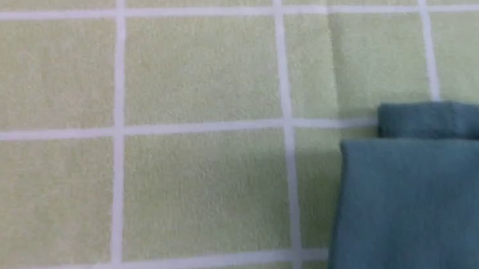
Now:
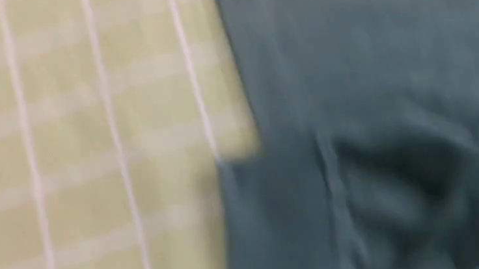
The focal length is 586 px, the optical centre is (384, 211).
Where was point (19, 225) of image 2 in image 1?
out of view
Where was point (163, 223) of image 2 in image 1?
out of view
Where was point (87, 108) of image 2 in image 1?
out of view
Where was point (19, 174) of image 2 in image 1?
out of view
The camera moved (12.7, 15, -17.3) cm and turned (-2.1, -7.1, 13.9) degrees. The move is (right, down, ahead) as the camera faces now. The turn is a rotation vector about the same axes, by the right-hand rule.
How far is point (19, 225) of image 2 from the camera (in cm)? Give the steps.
Match in image 1: out of view, so can't triangulate
Estimated depth ~ 31.0 cm
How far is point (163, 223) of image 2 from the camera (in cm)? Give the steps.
Match in image 1: out of view, so can't triangulate
Estimated depth ~ 30.4 cm
